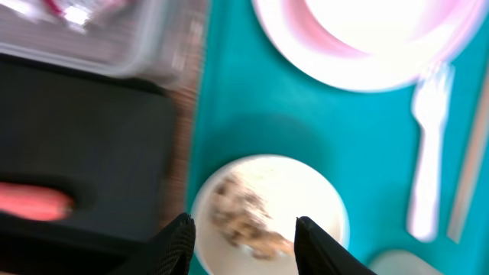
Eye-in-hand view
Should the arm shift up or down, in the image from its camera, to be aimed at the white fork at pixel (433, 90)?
Head up to aim at the white fork at pixel (433, 90).
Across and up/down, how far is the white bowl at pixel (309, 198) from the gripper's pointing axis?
Aligning the claw with the white bowl at pixel (309, 198) in the gripper's own frame takes 2.2 in to the right and 2.8 in down.
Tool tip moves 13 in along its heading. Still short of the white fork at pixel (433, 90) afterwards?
nope
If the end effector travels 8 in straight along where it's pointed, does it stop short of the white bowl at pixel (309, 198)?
nope
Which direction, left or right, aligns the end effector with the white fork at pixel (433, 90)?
Should be right.
